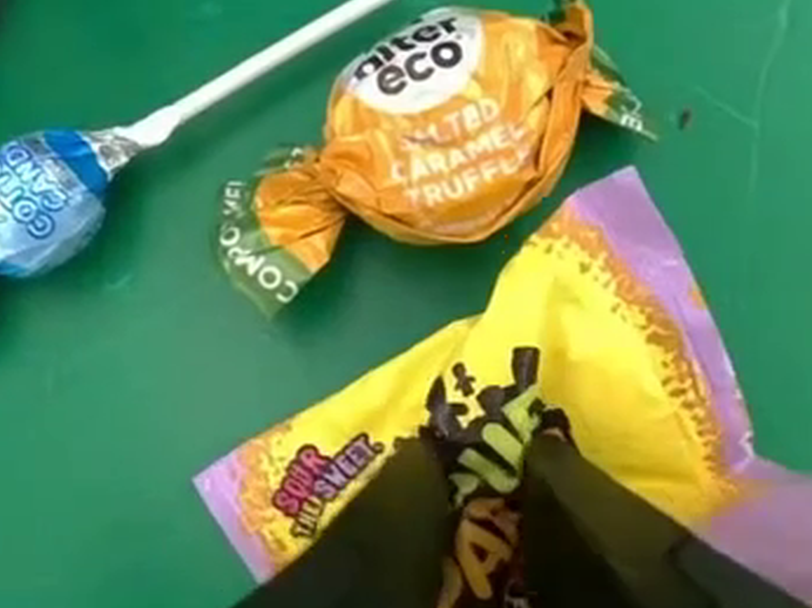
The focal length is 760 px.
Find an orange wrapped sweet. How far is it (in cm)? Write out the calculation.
Pixel: (442, 127)
Endpoints: (230, 275), (593, 33)
Apparent size = sqrt((593 - 230)**2 + (275 - 33)**2) = 436 px
Real size ~ 6.0 cm
Depth = focal length * real size / apparent size = 760 * 6.0 / 436 = 10.5 cm
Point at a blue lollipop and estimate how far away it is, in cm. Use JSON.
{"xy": [24, 196], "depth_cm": 10.6}
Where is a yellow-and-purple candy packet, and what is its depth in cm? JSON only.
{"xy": [609, 362], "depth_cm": 9.7}
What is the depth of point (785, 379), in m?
0.111
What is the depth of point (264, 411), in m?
0.114
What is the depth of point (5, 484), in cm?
11.4
